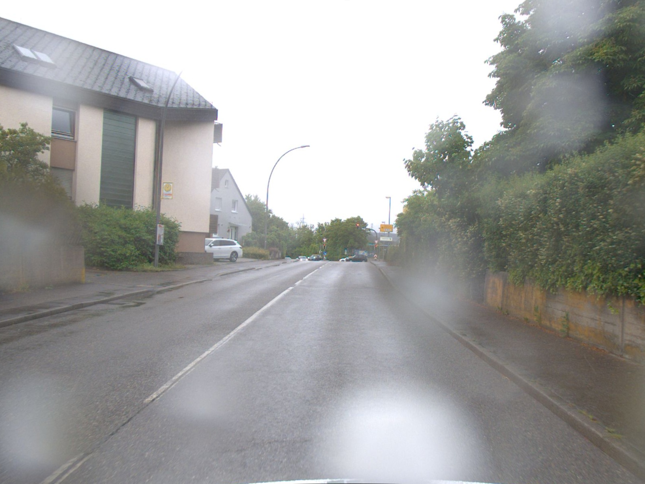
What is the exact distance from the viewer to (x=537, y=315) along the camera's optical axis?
40.2 ft

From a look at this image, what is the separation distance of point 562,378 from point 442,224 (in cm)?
1406

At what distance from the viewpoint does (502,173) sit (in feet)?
55.1

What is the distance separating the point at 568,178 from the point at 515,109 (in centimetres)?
908

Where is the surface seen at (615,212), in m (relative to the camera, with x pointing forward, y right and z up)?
(8.50, 3.89, 0.37)

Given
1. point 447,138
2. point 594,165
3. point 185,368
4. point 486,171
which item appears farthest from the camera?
point 447,138

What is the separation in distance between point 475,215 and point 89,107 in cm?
2110

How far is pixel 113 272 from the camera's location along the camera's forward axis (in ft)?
85.7

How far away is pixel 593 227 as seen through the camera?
9308 mm

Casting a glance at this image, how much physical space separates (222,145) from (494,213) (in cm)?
2842

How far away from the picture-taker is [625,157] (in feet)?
26.6

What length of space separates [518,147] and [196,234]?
83.8 feet

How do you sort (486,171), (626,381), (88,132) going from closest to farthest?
(626,381)
(486,171)
(88,132)

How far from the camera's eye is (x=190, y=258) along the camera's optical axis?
3603 cm

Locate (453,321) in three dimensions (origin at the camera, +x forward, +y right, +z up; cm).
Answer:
(1241, 252, -145)

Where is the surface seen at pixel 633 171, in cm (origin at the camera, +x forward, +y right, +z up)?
(779, 379, 82)

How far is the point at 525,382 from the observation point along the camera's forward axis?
23.3ft

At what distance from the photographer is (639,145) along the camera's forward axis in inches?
310

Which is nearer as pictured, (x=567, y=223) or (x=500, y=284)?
(x=567, y=223)

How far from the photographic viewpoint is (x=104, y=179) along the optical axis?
3221 cm

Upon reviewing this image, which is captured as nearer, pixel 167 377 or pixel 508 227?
pixel 167 377

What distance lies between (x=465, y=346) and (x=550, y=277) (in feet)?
7.95

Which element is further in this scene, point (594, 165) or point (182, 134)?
point (182, 134)
